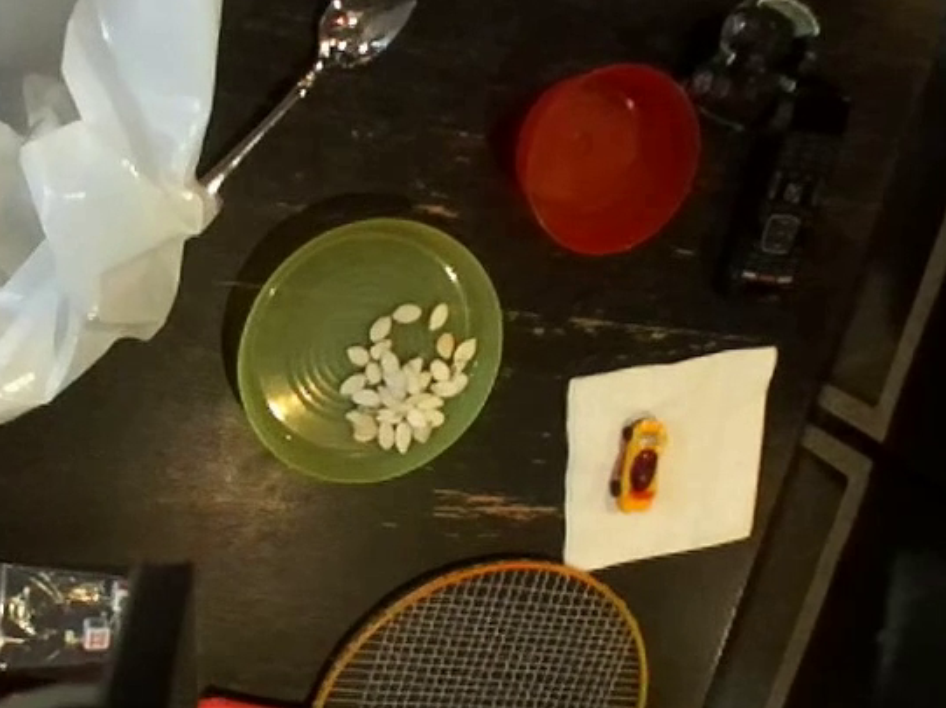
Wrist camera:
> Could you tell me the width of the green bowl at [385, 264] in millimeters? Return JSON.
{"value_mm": 184}
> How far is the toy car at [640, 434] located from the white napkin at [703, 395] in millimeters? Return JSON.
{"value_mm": 58}
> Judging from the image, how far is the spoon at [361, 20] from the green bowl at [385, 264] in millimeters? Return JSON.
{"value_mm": 156}
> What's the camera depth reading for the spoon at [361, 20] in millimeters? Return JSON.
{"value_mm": 770}
